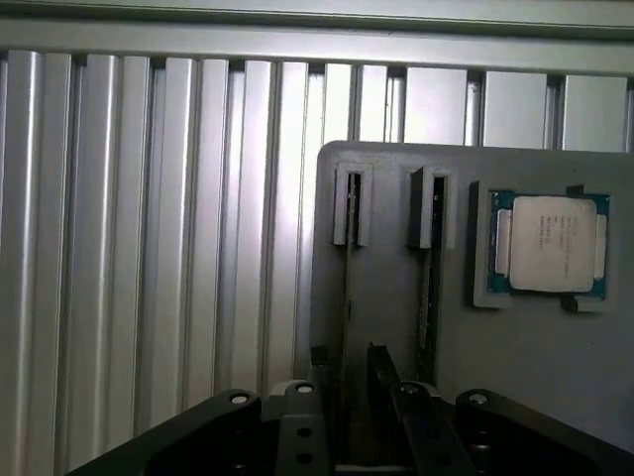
The ram near (346, 287) has a depth from the camera of 18 cm.
The distance between the lens and the surface at (121, 388) is 20 cm.
Of the two, the surface at (266, 32) and the surface at (197, 416), the one nearest the camera is the surface at (197, 416).
The distance between the lens and the surface at (486, 394) is 10 cm.
The distance from the ram near (346, 287) to the surface at (486, 394) is 9 cm.
The surface at (328, 36) lies at roughly 19 cm from the camera.
